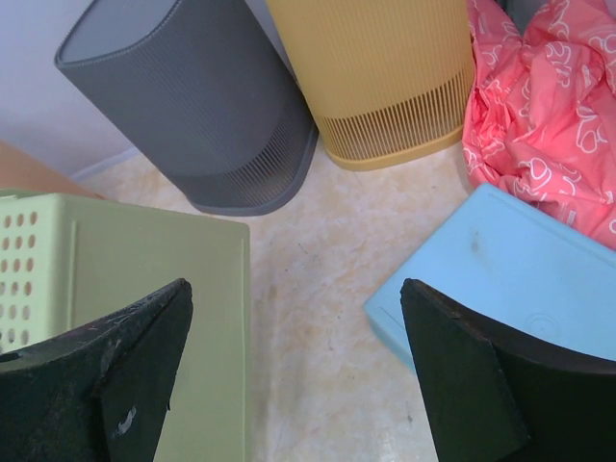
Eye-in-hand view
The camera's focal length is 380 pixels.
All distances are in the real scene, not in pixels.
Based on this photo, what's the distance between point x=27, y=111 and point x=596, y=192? 93.5cm
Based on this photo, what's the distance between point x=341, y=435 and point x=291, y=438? 6.2cm
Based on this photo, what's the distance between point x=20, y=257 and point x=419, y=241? 41.2cm
